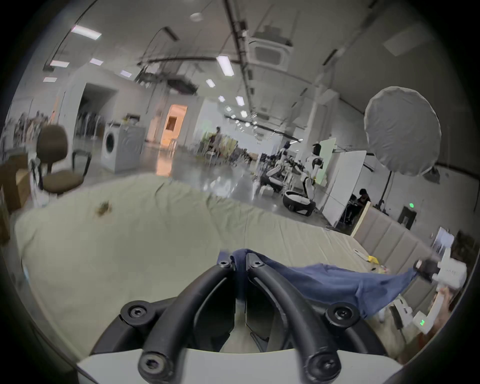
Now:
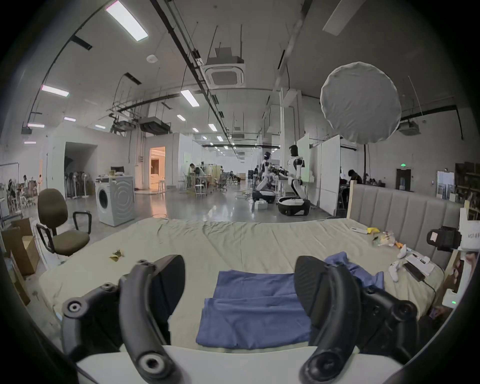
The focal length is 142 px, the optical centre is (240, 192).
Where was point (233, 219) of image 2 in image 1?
[234, 196]
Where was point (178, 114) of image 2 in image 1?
[208, 79]
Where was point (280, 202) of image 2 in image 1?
[287, 194]
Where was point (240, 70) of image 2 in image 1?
[286, 53]
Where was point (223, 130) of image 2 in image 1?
[250, 106]
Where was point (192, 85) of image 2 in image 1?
[230, 54]
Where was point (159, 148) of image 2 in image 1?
[181, 107]
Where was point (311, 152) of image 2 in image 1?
[332, 157]
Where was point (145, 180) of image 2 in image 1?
[157, 134]
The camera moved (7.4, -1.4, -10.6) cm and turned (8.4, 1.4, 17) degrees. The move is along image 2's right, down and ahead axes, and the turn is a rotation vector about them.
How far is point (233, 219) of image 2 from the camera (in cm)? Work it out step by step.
In image 1: (234, 196)
Lens distortion: small
Without the rotation = (234, 196) rotated by (-8.4, -1.4, -17) degrees = (235, 219)
Parallax in x = 235 - 233 = 2 px, too small to triangulate
Depth by eye ≈ 291.5 cm
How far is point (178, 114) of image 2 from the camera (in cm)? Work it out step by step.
In image 1: (208, 79)
Lens distortion: too large to triangulate
Depth by eye ≈ 660.1 cm
